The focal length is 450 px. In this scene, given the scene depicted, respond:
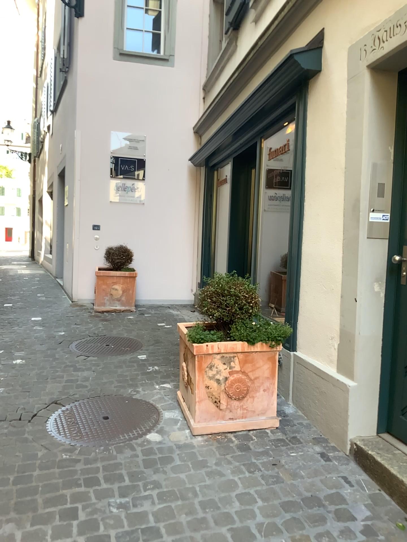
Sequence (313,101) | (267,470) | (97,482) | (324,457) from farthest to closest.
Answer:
1. (313,101)
2. (324,457)
3. (267,470)
4. (97,482)

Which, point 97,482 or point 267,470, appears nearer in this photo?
point 97,482

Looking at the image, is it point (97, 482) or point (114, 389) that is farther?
point (114, 389)

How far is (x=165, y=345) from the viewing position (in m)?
4.56

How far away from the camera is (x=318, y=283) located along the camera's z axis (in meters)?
2.98

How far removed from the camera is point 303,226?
3.13 m

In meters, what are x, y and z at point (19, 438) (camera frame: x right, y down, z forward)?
(-1.08, 0.99, 2.63)

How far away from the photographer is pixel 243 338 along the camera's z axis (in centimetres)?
275

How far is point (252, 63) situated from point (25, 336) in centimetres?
349

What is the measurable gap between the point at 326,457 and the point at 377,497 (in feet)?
1.26

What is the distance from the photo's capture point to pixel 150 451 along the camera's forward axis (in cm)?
253

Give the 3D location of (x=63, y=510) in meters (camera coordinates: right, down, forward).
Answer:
(-0.63, 1.08, 2.01)

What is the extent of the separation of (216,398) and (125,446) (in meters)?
0.59

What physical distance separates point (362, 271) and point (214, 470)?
133 cm

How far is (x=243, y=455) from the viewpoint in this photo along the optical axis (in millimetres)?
2504

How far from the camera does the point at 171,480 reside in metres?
2.25

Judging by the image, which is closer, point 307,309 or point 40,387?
point 307,309

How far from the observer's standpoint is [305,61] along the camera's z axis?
2.92 metres

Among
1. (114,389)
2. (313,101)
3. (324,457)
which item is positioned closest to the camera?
(324,457)

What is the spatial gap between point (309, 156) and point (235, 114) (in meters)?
1.47

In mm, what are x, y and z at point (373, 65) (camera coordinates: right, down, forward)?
(904, -1093, 2414)

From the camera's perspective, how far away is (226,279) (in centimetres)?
288

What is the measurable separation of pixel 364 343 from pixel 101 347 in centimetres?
271
